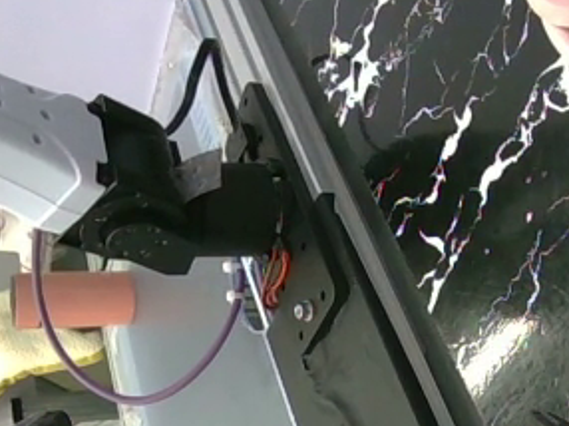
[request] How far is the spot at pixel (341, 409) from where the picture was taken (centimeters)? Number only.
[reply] 45.7
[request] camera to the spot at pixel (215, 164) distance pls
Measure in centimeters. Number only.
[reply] 49.7
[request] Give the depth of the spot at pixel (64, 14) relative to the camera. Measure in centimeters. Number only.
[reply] 74.4
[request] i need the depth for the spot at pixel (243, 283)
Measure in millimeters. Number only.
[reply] 599
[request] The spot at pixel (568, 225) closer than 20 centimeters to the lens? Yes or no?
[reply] No
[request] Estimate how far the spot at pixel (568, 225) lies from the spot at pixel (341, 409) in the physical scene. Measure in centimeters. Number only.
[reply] 20.4
